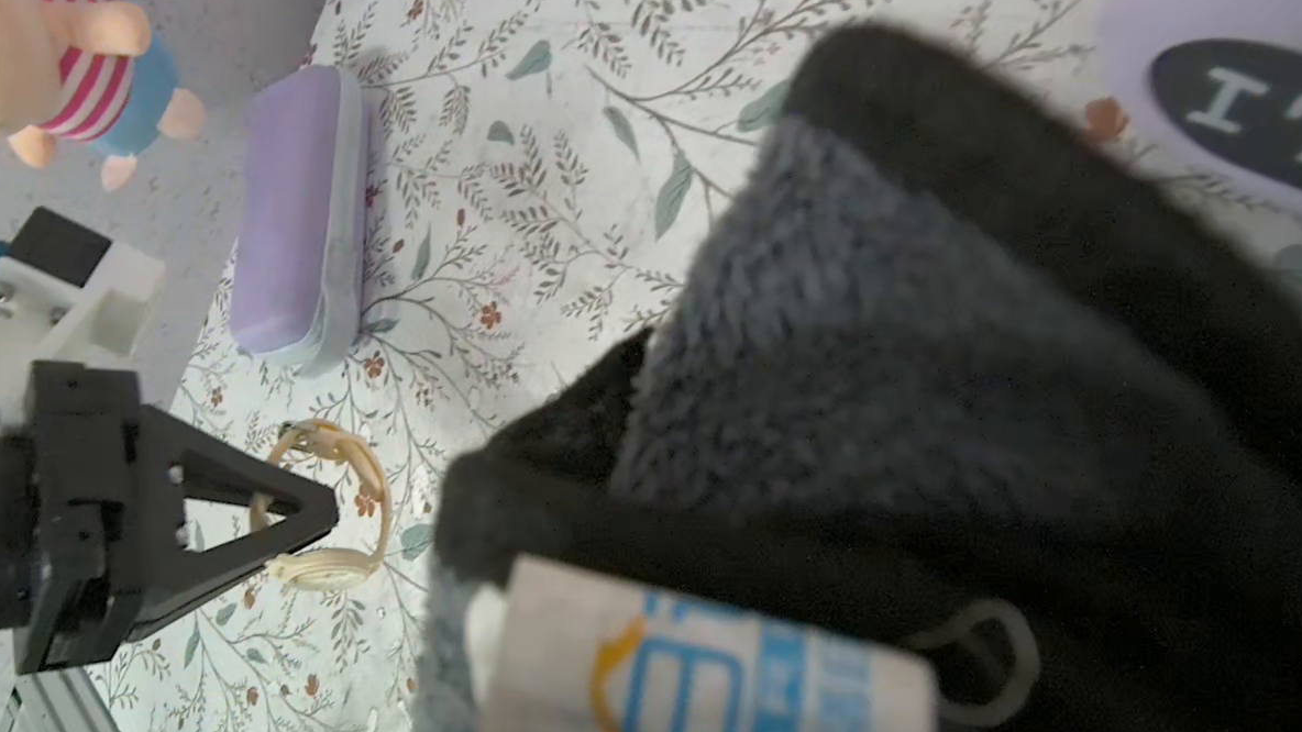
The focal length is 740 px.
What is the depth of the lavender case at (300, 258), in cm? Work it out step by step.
Physical size ≈ 17.5 cm
Endpoints: (288, 365), (322, 65)
Size in pixels = √((322 - 288)² + (365 - 65)²) = 302 px
Depth = focal length · physical size / size in pixels = 740 · 17.5 / 302 = 42.9 cm
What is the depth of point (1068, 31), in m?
0.268
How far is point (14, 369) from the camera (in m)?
0.235
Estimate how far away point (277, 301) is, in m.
0.422
